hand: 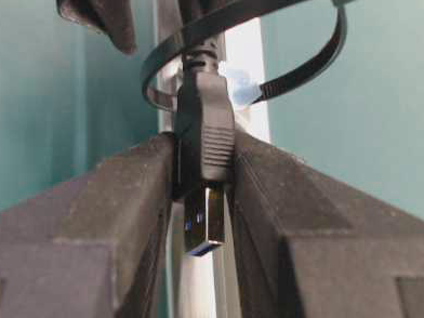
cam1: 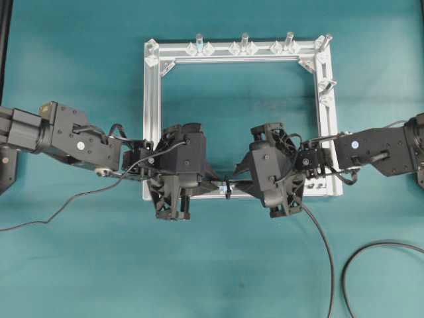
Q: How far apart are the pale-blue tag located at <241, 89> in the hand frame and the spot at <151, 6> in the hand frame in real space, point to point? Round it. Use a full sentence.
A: The estimated distance from the spot at <151, 6> in the hand frame to the pale-blue tag located at <241, 89> in the hand frame is 0.06 metres.
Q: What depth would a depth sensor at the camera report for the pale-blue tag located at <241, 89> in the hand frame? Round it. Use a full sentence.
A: Along the camera's viewing axis, the pale-blue tag located at <241, 89> in the hand frame is 0.18 metres out.
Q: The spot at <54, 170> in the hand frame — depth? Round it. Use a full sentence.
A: The spot at <54, 170> in the hand frame sits 0.21 metres from the camera.
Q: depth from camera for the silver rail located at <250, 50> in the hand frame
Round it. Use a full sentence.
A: The camera depth at the silver rail located at <250, 50> in the hand frame is 0.19 metres.
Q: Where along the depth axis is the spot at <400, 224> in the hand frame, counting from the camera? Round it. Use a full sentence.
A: The spot at <400, 224> in the hand frame appears at a camera distance of 0.09 metres.
